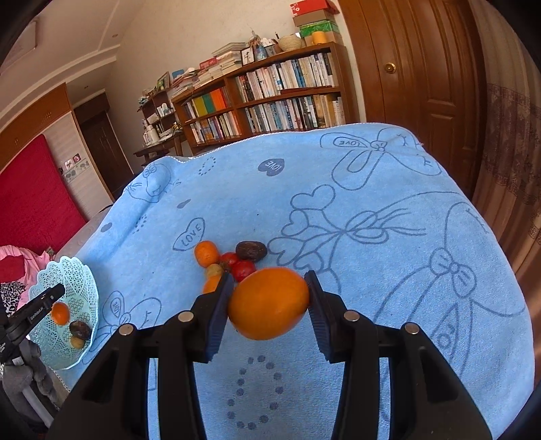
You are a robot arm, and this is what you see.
Quick one: depth of the bigger orange seen at (268, 302)? Use a full sentence. Measured from the camera, the bigger orange seen at (268, 302) is 8.8 cm away.
Looking at this photo, is the spot at (300, 389) or the spot at (292, 113) farther from where the picture was taken? Use a full sentence. Of the spot at (300, 389) and the spot at (292, 113), the more remote from the camera is the spot at (292, 113).
Can you tell how far the spot at (374, 64) is from the camera? Use a full sentence. The spot at (374, 64) has a depth from the camera of 83.8 cm.
Tell me: the spot at (334, 78) or the spot at (440, 278), which is nearer the camera? Use a full sentence. The nearer to the camera, of the spot at (334, 78) and the spot at (440, 278), is the spot at (440, 278).
Depth estimate for the spot at (237, 161), please. Use a full sentence. Relative to the camera, the spot at (237, 161) sits at a depth of 51.7 cm.
